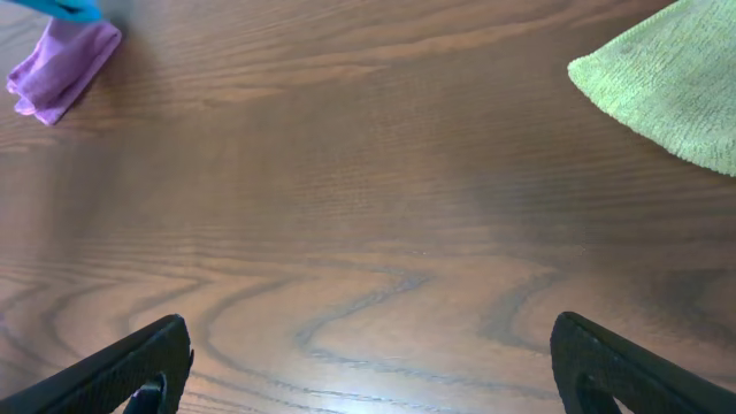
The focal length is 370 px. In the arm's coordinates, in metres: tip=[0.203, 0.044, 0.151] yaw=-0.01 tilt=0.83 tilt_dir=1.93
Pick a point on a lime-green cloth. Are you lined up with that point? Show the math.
Lime-green cloth: pixel (656, 78)
Spot straight below the gripper: (459, 338)
Offset right in the image ≈ 0.131 m
Offset up in the image ≈ 0.148 m
Image right, in the arm's axes = (cos(yaw), sin(yaw)) = (cos(-0.01), sin(-0.01)) = (1.000, -0.010)
Image up, in the arm's axes = (-sin(yaw), cos(yaw)) = (0.010, 1.000)
Move = offset right * image right + offset up * image up = 0.131 * (1.000, -0.010) + 0.148 * (0.010, 1.000) = (0.132, 0.147) m
Target = tip + move = (0.203, 0.044) + (0.132, 0.147) = (0.335, 0.191) m
Distance to move = sqrt(0.132^2 + 0.147^2) = 0.198 m
Lined up (within 0.02 m)? 0.198 >= 0.02, so no
